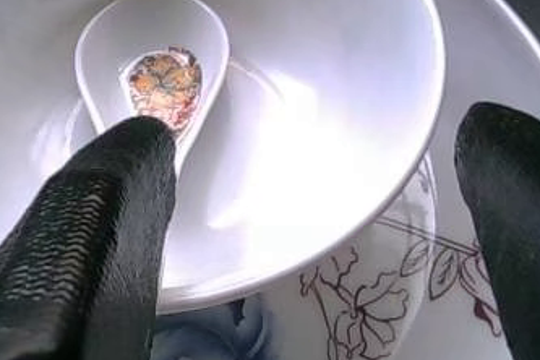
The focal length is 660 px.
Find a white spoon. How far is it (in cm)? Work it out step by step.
Position in the image: (148, 70)
Endpoints: (81, 33), (215, 99)
Size in pixels = √((215 − 81)² + (99 − 33)²) = 149 px
Real size ≈ 4.0 cm
Distance = focal length × real size ÷ size in pixels = 660 × 4.0 ÷ 149 = 17.7 cm
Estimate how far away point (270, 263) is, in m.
0.107
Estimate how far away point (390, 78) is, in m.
0.147
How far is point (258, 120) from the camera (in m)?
0.172
